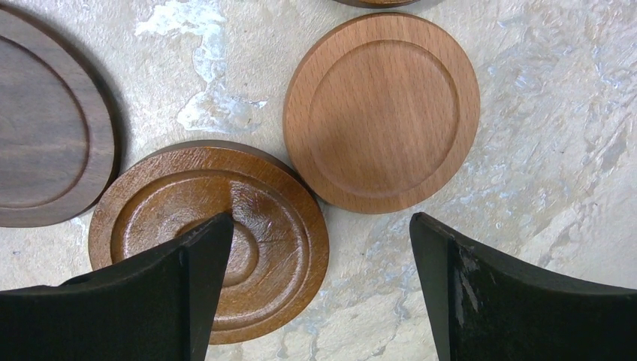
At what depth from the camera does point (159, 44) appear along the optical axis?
5.02 inches

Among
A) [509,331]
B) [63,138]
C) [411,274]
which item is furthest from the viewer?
[411,274]

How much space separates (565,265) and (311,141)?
183mm

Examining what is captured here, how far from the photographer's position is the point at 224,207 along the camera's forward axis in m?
0.147

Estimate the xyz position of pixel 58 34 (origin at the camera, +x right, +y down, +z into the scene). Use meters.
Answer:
(-0.099, -0.056, 0.120)

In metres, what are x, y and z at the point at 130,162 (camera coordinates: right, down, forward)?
(-0.086, -0.010, 0.143)

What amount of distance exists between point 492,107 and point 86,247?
20.7cm

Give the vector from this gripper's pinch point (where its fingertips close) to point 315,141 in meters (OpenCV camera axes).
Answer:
(-0.002, -0.035, -0.004)

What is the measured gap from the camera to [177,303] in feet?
0.311

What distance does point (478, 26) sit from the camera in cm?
14.2

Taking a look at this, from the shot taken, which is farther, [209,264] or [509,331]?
[209,264]

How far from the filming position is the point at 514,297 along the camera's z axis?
0.070m

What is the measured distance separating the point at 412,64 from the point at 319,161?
58 millimetres

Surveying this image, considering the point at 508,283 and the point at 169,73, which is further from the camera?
the point at 169,73

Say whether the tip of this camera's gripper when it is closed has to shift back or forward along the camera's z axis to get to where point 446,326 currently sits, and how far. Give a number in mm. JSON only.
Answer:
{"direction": "back", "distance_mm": 41}

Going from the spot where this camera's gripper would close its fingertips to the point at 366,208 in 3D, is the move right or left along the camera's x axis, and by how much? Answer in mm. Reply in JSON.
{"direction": "right", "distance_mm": 22}

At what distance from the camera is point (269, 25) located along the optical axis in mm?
131

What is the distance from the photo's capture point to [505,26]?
0.144 m

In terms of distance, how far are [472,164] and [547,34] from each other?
6.7 cm

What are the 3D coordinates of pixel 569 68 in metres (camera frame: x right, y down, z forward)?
(0.118, -0.056, 0.155)

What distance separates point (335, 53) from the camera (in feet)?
0.432

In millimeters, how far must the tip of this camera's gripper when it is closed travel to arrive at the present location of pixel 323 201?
16

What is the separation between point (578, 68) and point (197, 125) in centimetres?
18.1

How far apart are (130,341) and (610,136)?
0.752ft

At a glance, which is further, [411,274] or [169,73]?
[411,274]

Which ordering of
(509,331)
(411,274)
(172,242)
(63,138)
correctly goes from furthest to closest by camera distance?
1. (411,274)
2. (63,138)
3. (172,242)
4. (509,331)

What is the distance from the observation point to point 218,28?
12.9 cm
